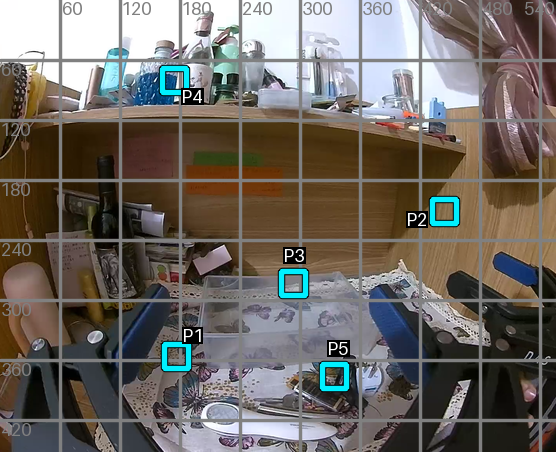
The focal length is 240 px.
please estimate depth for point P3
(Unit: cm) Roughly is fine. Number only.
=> 45
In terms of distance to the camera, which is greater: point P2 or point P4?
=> point P2
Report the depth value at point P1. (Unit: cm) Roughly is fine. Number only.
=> 30
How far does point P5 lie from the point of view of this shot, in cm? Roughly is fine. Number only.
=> 29
